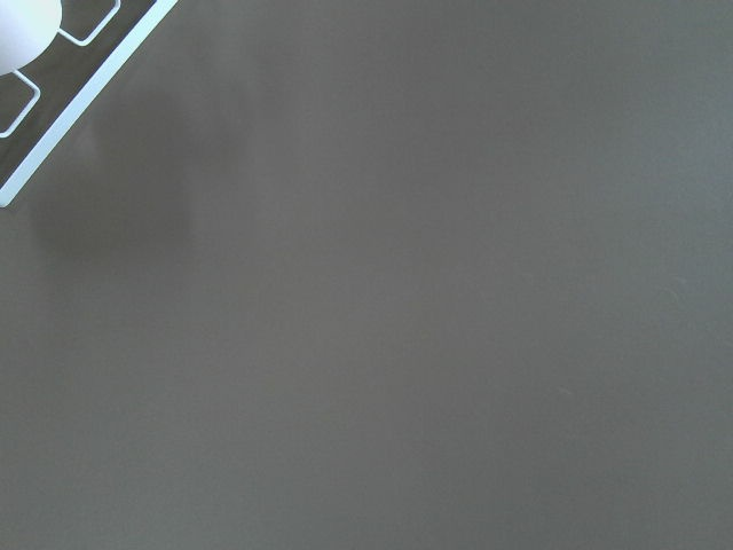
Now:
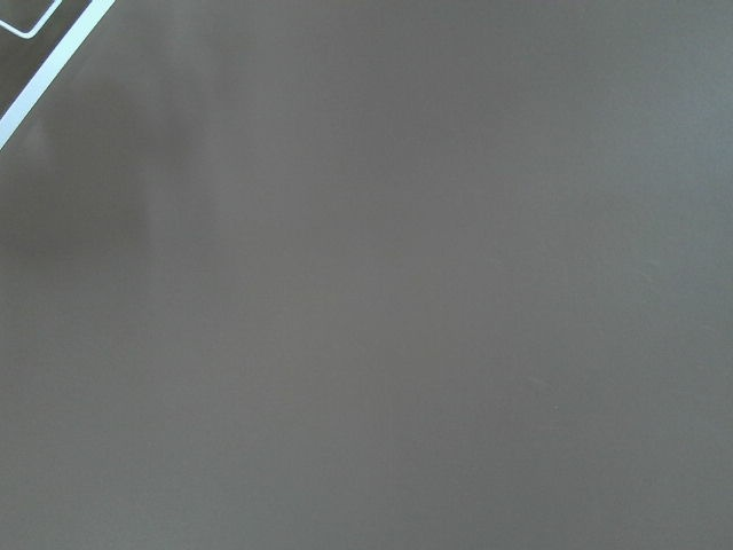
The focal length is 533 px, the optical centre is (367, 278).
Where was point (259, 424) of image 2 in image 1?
[292, 428]
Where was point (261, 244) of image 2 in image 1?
[301, 252]
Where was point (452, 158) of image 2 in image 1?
[489, 177]
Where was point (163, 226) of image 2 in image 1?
[206, 231]
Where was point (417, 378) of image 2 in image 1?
[448, 389]
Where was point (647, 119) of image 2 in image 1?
[679, 146]
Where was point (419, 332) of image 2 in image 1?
[452, 344]
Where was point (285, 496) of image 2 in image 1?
[315, 500]
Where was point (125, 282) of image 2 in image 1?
[166, 284]
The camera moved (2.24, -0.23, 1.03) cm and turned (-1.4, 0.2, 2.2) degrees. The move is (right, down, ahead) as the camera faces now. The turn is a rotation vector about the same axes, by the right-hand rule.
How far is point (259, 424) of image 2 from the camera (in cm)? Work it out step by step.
Same point in image 1: (292, 428)
Lens distortion: small
Corrected for the turn = (292, 428) rotated by (1.4, -0.2, -2.2) degrees = (296, 417)
Shift in x = 296 - 259 = 37 px
Pixels from centre = 296 - 367 = -71 px
Depth = (focal length * move right - pixels from centre * move ahead) / shift = (533 * 2.24 - (-71) * 1.03) / 37 = (1193.92 - (-73.13)) / 37 = 1267.05 / 37 = 34.2 cm
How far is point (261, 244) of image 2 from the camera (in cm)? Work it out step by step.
Same point in image 1: (301, 252)
Lens distortion: small
Corrected for the turn = (301, 252) rotated by (1.4, -0.2, -2.2) degrees = (298, 242)
Shift in x = 298 - 261 = 37 px
Pixels from centre = 298 - 367 = -69 px
Depth = (focal length * move right - pixels from centre * move ahead) / shift = (533 * 2.24 - (-69) * 1.03) / 37 = (1193.92 - (-71.07)) / 37 = 1264.99 / 37 = 34.2 cm
